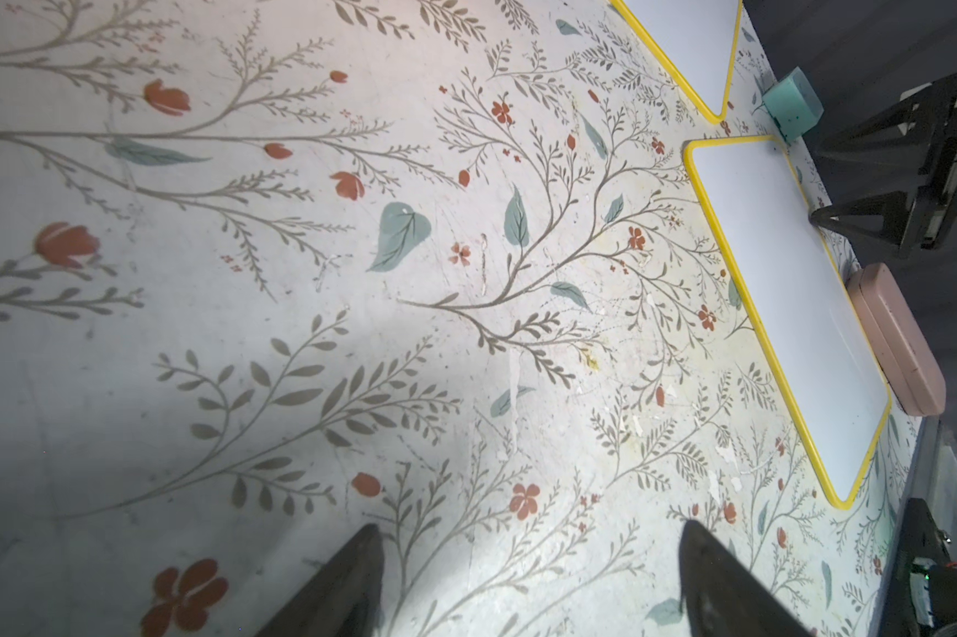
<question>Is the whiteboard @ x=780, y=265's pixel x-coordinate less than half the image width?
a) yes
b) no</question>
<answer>b)</answer>
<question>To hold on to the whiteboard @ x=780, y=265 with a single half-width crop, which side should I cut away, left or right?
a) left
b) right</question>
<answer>a)</answer>
